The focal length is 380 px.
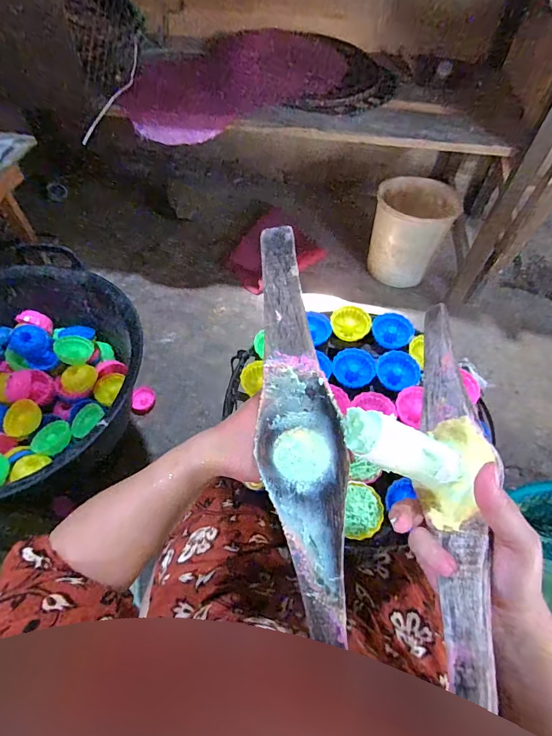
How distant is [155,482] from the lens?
0.317m

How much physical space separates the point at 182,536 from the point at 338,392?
0.329 metres

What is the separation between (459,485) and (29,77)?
1151mm

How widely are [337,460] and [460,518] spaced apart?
93 mm

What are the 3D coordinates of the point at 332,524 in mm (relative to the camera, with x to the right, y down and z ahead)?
(40, 109, 268)

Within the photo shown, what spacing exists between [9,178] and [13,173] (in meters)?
0.017

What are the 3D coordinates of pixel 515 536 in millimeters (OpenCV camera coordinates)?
(150, 105, 240)

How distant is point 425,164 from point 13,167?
122.0 cm

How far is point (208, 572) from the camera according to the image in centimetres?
53.1

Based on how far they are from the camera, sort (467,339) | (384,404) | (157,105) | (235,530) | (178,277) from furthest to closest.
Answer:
(178,277) → (467,339) → (157,105) → (235,530) → (384,404)

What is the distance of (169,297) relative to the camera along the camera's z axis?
1180mm

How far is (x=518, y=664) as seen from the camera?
247 mm

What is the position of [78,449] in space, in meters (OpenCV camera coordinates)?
(-0.260, 0.108, 0.505)

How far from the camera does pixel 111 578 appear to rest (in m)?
0.324

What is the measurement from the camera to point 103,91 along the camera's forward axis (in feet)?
3.059

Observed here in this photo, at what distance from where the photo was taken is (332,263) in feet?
4.221

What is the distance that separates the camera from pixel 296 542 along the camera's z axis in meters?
0.270

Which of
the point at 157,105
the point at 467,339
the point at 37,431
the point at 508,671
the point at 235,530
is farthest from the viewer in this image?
the point at 467,339

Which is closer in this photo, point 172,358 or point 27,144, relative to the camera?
point 27,144

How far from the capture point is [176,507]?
326 millimetres

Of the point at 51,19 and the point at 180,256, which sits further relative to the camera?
the point at 180,256

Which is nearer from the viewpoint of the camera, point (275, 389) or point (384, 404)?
point (275, 389)

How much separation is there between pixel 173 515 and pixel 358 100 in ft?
3.228
